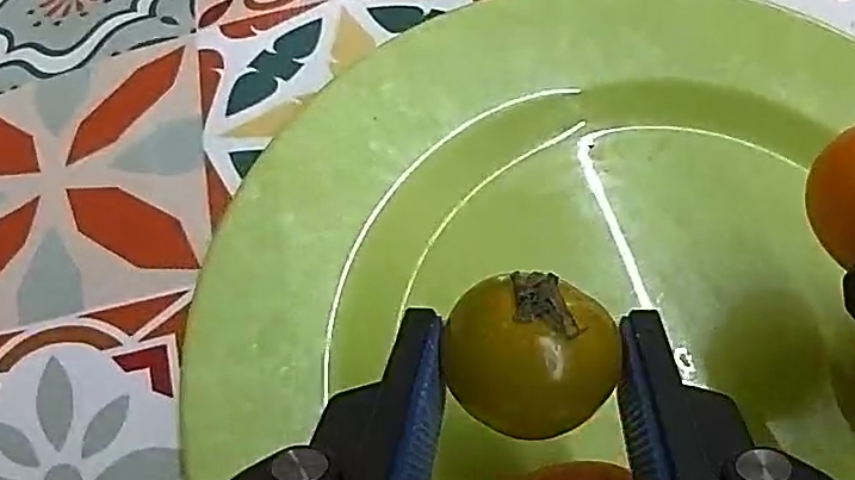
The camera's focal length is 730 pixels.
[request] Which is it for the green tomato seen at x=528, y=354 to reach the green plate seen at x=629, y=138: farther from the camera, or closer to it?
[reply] Farther.
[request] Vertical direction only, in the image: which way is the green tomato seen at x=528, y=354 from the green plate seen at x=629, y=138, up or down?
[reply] Down.
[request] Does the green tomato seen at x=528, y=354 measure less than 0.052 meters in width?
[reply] Yes.
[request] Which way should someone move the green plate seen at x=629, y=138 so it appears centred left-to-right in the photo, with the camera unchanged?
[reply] Left.
